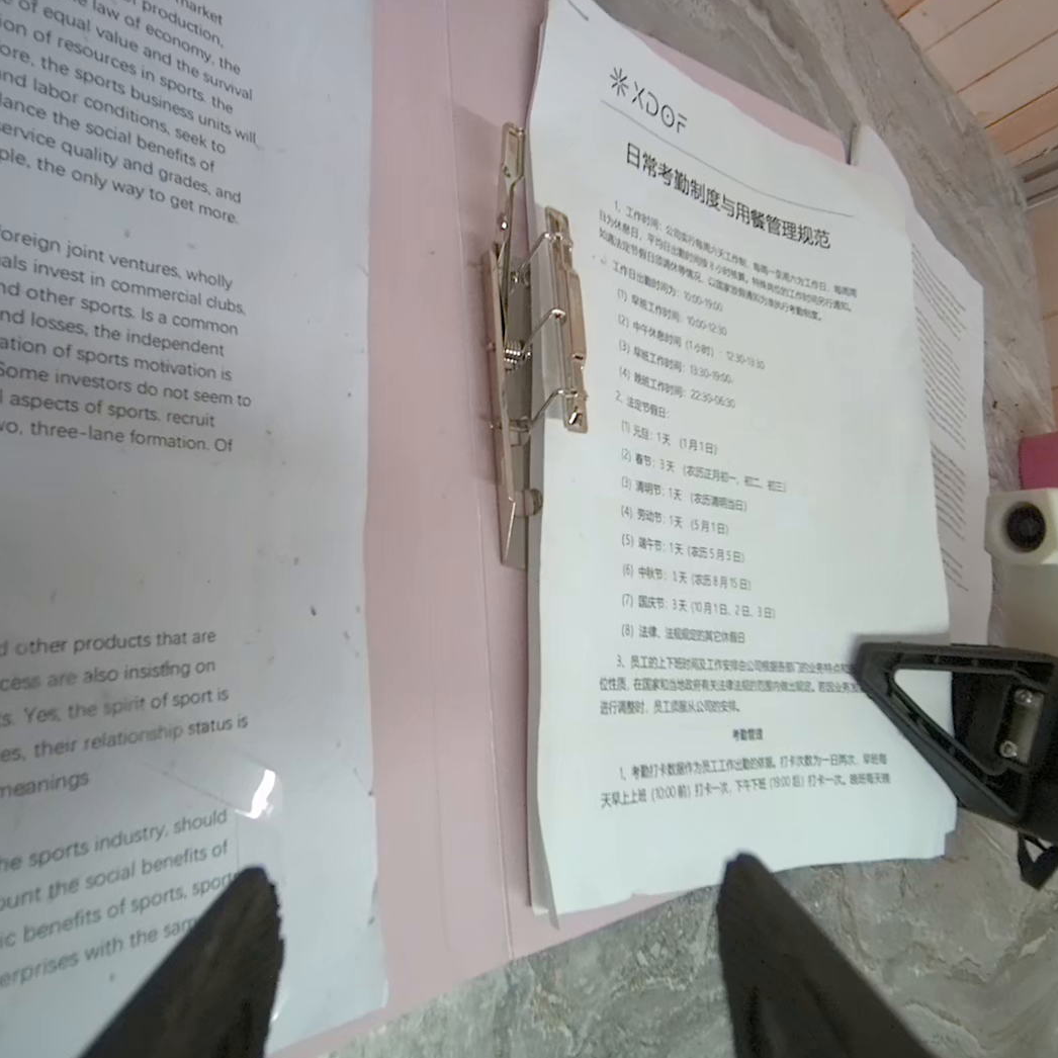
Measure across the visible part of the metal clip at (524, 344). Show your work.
True size ≈ 3.1 cm
Edge pixels: (487, 347), (585, 341)
Apparent size = √((585 - 487)² + (347 - 341)²) = 98 px
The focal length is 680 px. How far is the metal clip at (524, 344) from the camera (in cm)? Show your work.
Depth = focal length · true size / apparent size = 680 · 3.1 / 98 = 21.5 cm
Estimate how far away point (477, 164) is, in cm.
23.1
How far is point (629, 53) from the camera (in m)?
0.285
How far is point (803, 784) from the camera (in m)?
0.272
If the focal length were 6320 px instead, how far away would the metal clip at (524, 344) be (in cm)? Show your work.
Depth = focal length · true size / apparent size = 6320 · 3.1 / 98 = 199.9 cm
